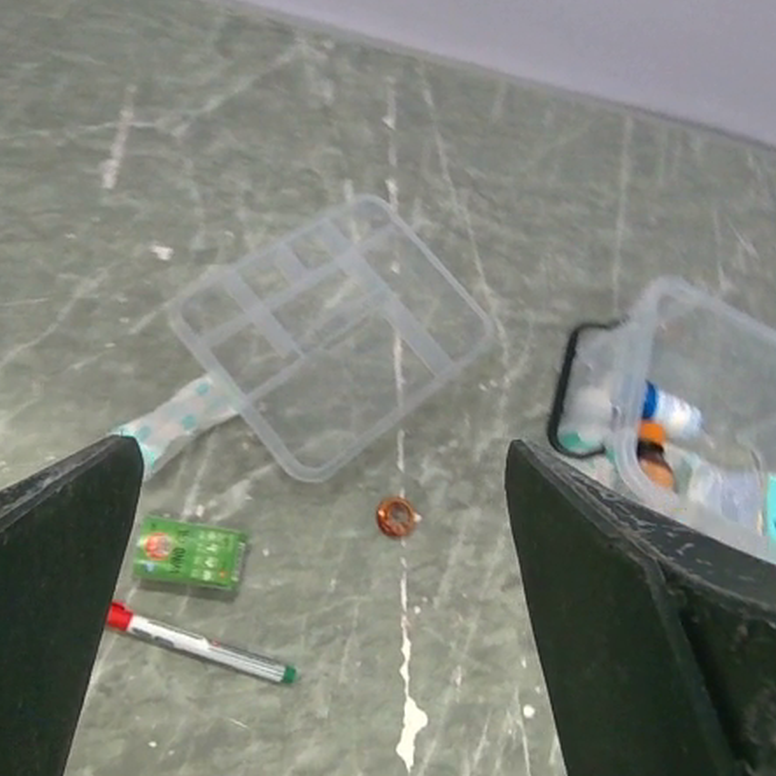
Q: The small copper disc at <395, 508> stays put; if you carried the green packet at <177, 552> there, would you move it right or left across the image?
A: right
Q: Hey, if I nudge the gripper 47 millimetres forward, are the fingertips going to end up past the green packet at <177, 552>? Write 1 for yes and 0 for no.
A: 0
